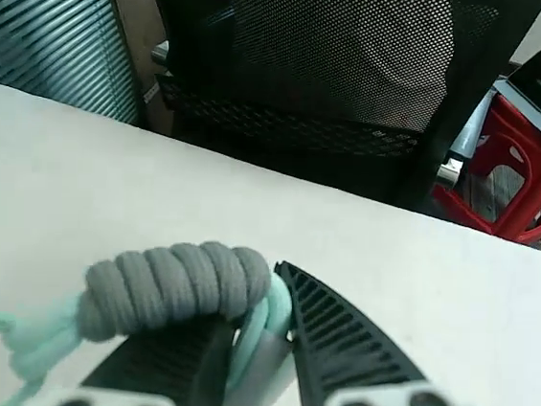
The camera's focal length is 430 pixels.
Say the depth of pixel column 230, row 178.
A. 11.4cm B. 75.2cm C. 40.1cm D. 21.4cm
C
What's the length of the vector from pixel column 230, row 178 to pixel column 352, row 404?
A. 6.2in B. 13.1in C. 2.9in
B
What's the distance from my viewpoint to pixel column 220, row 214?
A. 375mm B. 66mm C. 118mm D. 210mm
A
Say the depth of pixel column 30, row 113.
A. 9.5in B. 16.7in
B
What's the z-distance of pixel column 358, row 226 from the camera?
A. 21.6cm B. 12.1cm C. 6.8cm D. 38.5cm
D
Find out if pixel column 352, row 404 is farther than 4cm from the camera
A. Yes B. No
A
